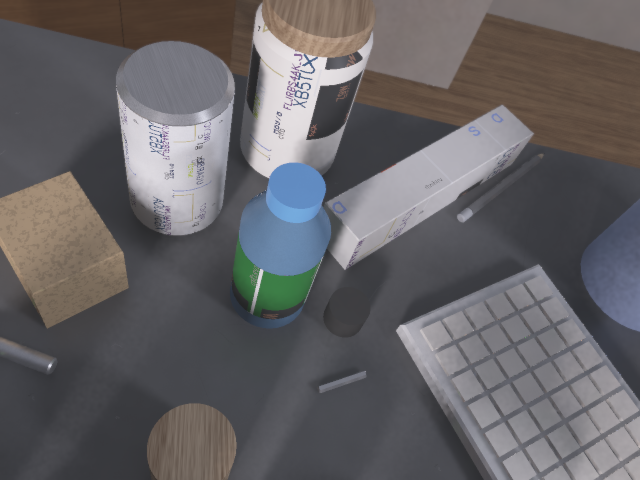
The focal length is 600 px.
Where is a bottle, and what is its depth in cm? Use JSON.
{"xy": [280, 247], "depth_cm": 32.6}
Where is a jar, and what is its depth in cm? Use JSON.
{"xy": [303, 80], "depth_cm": 37.5}
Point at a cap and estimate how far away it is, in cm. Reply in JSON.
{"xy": [346, 312], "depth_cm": 39.8}
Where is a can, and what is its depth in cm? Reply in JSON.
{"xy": [175, 134], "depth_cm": 33.4}
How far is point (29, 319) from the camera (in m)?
0.376
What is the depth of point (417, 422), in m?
0.390
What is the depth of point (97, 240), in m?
0.361
